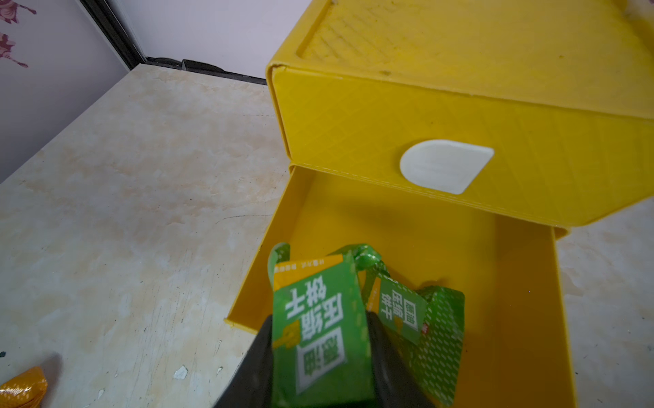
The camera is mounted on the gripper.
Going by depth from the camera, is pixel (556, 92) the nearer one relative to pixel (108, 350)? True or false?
true

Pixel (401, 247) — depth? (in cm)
20.9 cm

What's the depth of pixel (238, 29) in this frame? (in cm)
45.7 cm

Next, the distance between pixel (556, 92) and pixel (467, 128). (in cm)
3.5 cm

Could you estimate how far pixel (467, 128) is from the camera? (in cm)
10.8 cm

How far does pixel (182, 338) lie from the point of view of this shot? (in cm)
25.3 cm

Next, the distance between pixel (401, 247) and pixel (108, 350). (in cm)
33.0 cm

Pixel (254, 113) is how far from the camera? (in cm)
43.1 cm

